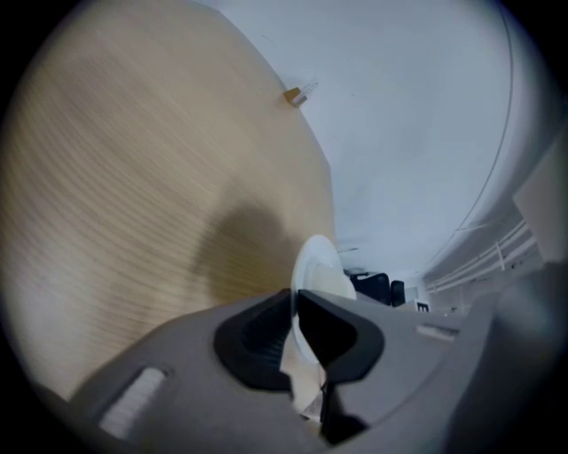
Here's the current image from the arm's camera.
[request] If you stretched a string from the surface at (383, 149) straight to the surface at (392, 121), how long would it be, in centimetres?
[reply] Estimated: 15.3 centimetres.
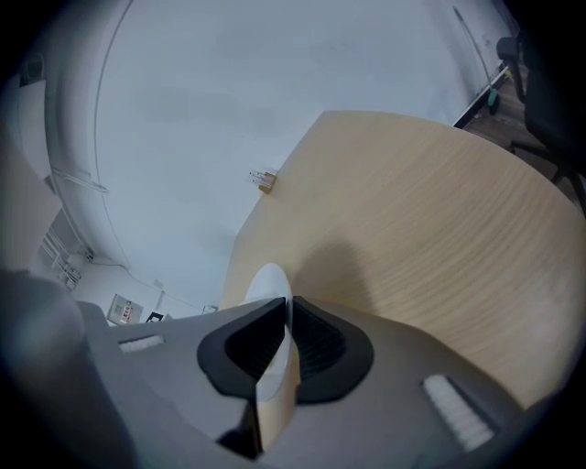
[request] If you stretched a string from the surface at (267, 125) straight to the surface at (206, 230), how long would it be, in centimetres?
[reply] Estimated: 83.3 centimetres.
